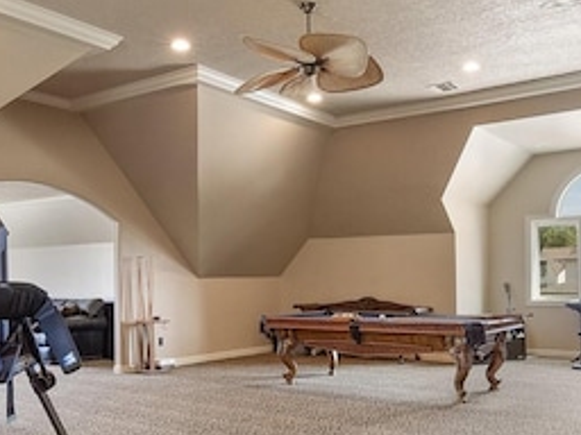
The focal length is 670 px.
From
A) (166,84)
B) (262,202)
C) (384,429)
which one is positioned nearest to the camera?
(384,429)

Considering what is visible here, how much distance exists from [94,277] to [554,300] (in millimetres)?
7220

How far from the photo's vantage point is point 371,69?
5289 millimetres

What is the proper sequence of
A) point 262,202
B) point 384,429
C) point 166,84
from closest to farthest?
point 384,429 < point 166,84 < point 262,202

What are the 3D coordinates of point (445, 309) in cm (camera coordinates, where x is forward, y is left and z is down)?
(933, -218, 131)

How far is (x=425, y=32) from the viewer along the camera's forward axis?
629 cm

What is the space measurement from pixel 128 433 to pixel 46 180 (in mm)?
3975

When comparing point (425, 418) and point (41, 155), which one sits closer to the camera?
point (425, 418)

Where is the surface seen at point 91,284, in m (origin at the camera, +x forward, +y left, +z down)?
(11.07, 3.28, 1.14)

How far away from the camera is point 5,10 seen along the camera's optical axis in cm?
542

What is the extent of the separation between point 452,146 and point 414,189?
88 cm

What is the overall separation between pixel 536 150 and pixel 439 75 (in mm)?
2967

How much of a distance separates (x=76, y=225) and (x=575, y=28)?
8.10 m

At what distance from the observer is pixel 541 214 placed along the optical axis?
32.3 feet

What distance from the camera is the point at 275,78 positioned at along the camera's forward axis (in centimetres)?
543

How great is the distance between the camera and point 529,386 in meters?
7.01

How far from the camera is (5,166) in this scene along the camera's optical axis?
24.8ft

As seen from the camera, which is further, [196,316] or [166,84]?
[196,316]

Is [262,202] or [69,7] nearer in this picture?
[69,7]

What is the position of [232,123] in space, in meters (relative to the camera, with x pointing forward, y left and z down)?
(8.11, 0.69, -1.08)

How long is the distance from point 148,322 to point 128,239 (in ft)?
3.74

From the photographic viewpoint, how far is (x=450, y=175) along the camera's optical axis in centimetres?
900

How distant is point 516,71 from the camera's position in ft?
24.5
